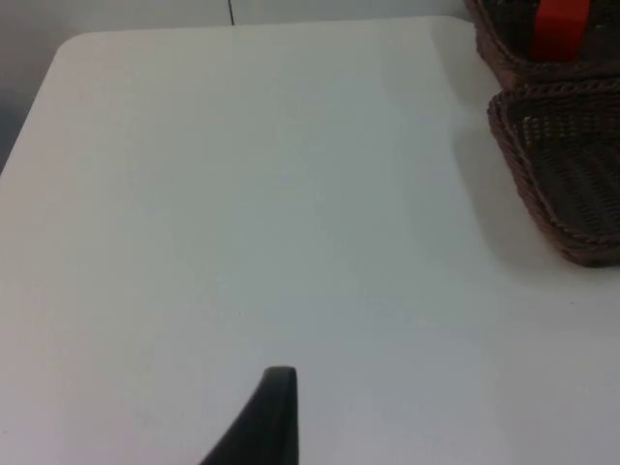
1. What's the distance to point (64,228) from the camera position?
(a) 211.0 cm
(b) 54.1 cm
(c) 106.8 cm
b
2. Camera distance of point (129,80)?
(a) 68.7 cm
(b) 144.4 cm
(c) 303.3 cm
a
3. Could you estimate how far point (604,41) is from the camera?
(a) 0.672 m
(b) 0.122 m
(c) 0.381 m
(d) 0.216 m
a
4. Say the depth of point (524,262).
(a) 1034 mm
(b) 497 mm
b
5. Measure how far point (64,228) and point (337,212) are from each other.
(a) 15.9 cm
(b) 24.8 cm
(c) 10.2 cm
b
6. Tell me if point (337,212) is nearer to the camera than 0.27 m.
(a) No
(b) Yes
a
